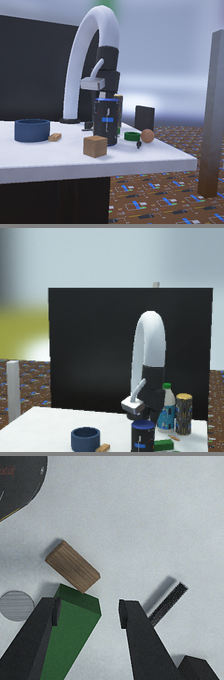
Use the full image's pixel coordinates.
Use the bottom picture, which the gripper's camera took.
What's the distance from my viewpoint to the point at x=113, y=664?
1. 6.6 centimetres
2. 9.4 centimetres
3. 19.4 centimetres
4. 13.5 centimetres
3. 19.4 centimetres

Could you estimate how far the block at x=73, y=567 is from the camera?
1. 4.5 centimetres
2. 26.4 centimetres
3. 14.6 centimetres
4. 8.1 centimetres
3. 14.6 centimetres

the bolt at x=167, y=603 or the point at x=56, y=507 nearer to camera
1. the point at x=56, y=507
2. the bolt at x=167, y=603
1. the point at x=56, y=507

Give me the depth of the coin at x=16, y=605.
1. 15.9 centimetres
2. 4.2 centimetres
3. 8.2 centimetres
4. 2.2 centimetres
1. 15.9 centimetres

Distance of the point at x=43, y=568 from the lens?
1. 7.0 centimetres
2. 15.4 centimetres
2. 15.4 centimetres

